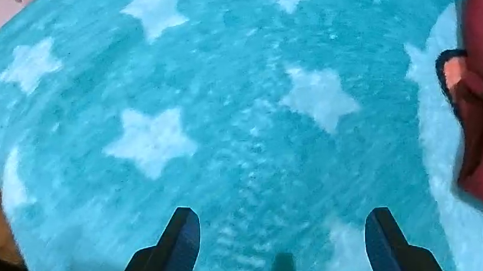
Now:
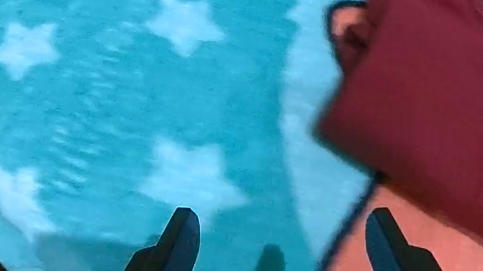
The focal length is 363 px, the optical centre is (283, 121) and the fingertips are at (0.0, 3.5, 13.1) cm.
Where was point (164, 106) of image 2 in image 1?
[324, 189]
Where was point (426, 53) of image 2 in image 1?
out of view
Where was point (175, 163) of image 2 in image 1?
[351, 245]
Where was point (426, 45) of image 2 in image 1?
out of view
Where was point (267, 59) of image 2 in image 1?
[403, 126]
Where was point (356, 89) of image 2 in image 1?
out of view
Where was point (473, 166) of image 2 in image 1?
out of view
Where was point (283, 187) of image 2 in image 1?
[441, 247]
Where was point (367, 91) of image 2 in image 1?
out of view
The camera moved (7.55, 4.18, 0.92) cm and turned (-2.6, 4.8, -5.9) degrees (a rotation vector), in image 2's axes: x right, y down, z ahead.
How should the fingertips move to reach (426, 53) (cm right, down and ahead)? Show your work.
Match in image 1: out of view, so can't triangulate
Depth by eye ≈ 24.9 cm
Right of the camera ≈ 10.6 cm
Down from the camera ≈ -5.0 cm
Offset = (right, down, depth) − fingertips = (10.6, -5.0, 24.9) − (0.0, 3.5, 13.1) = (10.6, -8.5, 11.8) cm
Between the fingers? no
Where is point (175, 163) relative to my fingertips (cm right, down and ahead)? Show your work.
Match in image 1: (351, 245)
Lens distortion: small
Corrected for the turn = (351, 245) rotated by (2.6, -4.8, 5.9) degrees = (307, 230)
Disparity in x = 307 − 175 = 132 px
Pixels from centre = 307 − 283 = 24 px
Depth = (focal length × move right − pixels from centre × move ahead) / disparity = (363 × 7.55 − 24 × 0.92) / 132 = (2740.65 − 22.08) / 132 = 2718.57 / 132 = 20.6 cm
Right of the camera ≈ -6.3 cm
Down from the camera ≈ 2.5 cm
Offset = (right, down, depth) − fingertips = (-6.3, 2.5, 20.6) − (0.0, 3.5, 13.1) = (-6.3, -1.0, 7.5) cm
Between the fingers? no
